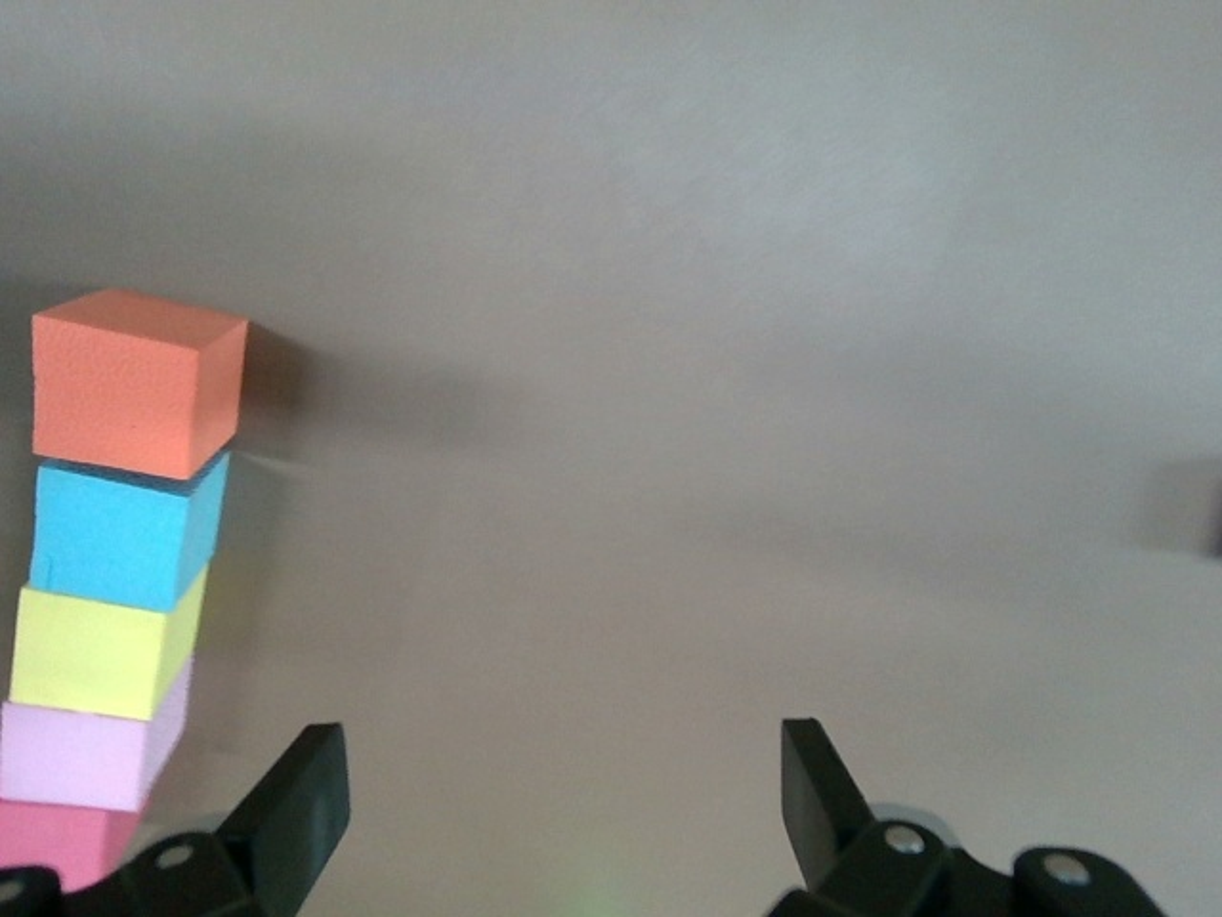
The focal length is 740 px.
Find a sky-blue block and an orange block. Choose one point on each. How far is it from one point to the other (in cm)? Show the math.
Sky-blue block: at (121, 535), depth ≈ 31.9 cm
Orange block: at (138, 373), depth ≈ 29.2 cm
Difference in the image plane ≈ 7.2 cm
Depth difference = 31.9 - 29.2 = 2.7 cm
Distance = √(difference in the image plane² + depth difference²) = √(7.2² + 2.7²) = 7.7 cm
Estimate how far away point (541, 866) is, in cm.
51.6
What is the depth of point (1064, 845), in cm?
59.4
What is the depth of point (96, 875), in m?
0.38
